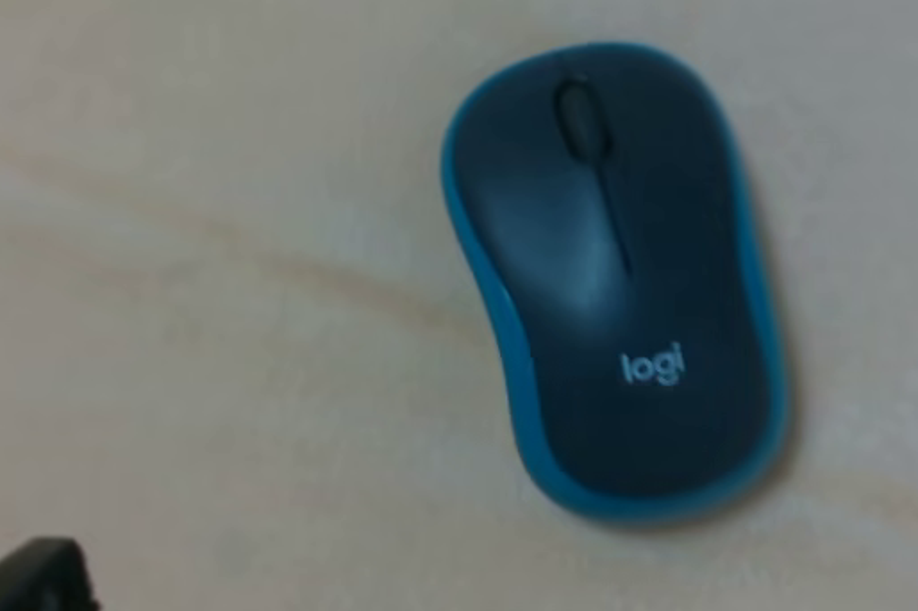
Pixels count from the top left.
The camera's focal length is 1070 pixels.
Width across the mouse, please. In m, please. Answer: ~0.052 metres
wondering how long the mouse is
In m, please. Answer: ~0.093 metres
